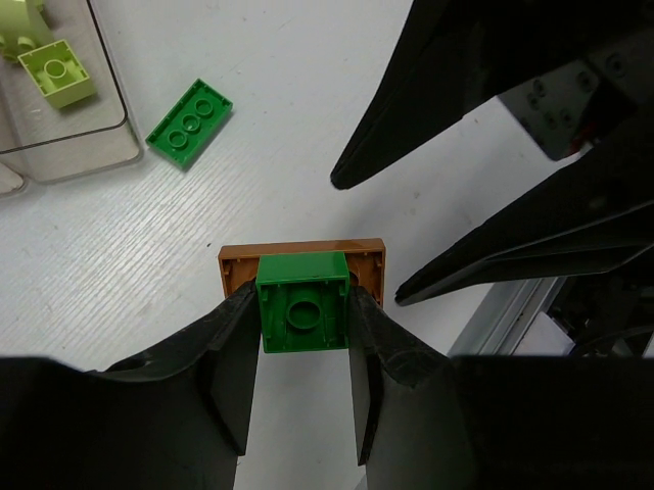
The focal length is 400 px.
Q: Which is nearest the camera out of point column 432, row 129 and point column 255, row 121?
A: point column 432, row 129
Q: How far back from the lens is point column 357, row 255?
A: 15.5 cm
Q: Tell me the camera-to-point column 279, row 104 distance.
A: 32.9 cm
